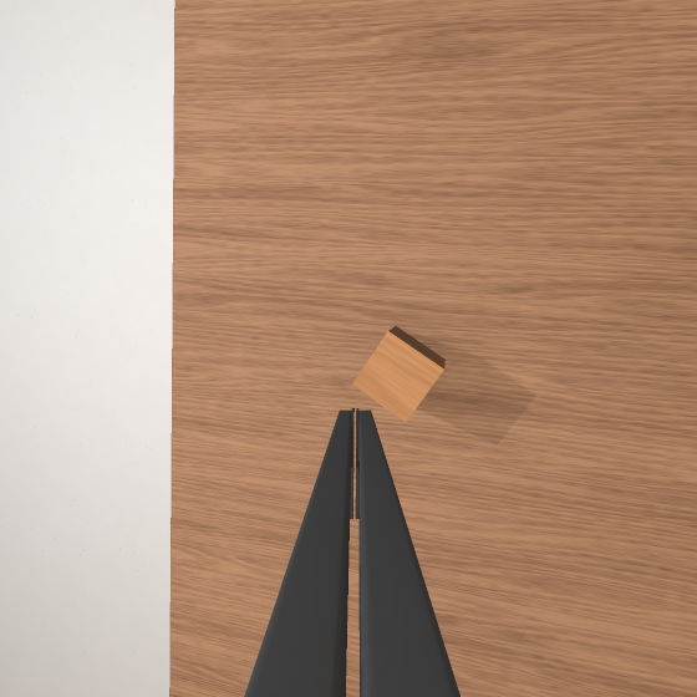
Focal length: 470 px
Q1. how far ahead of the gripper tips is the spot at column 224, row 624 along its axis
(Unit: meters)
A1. About 0.136 meters along the axis.

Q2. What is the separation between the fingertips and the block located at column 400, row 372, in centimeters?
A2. I'd put it at 10.9 centimeters.

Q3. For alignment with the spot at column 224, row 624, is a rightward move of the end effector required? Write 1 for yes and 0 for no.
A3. 0

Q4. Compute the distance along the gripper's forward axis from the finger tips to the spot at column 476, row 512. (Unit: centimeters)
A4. 11.7 centimeters forward.

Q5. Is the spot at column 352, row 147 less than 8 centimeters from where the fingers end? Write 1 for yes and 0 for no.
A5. 0

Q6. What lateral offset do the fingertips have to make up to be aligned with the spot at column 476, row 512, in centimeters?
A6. Just about 7.8 centimeters right.

